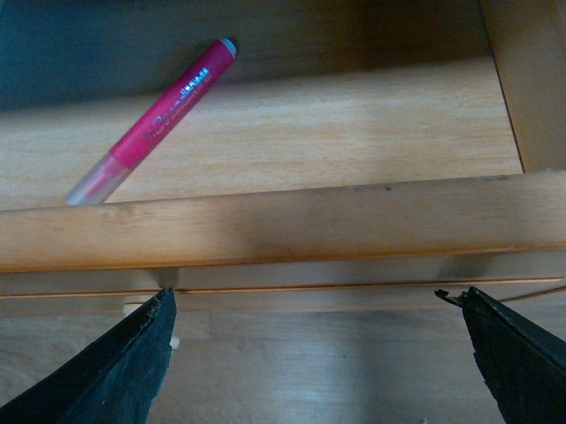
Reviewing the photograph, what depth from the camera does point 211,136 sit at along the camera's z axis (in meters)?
0.202

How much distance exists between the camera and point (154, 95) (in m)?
0.214

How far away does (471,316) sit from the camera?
0.300 ft

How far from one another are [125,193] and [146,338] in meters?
0.138

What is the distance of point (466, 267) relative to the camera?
8.7 centimetres

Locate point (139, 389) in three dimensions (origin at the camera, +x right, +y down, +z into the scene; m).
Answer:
(-0.034, 0.041, 0.082)

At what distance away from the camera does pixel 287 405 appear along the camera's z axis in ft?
1.571

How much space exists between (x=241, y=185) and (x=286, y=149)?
3.2cm

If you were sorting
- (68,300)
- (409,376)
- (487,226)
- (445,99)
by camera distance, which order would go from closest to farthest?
(487,226)
(68,300)
(445,99)
(409,376)

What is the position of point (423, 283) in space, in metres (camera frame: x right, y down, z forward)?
(0.042, 0.020, 0.106)

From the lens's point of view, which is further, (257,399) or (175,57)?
(257,399)

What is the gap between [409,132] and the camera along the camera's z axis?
0.626ft

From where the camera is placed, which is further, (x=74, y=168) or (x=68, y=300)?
(x=74, y=168)

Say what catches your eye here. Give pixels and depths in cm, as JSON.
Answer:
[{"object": "pink marker", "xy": [156, 123], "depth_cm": 19.5}, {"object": "open drawer", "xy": [265, 230], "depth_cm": 7.2}]

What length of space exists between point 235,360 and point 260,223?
0.472 metres

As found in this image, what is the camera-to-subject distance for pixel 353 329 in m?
0.490

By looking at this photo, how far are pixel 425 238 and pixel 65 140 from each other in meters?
0.221

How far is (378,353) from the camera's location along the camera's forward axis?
48.5cm
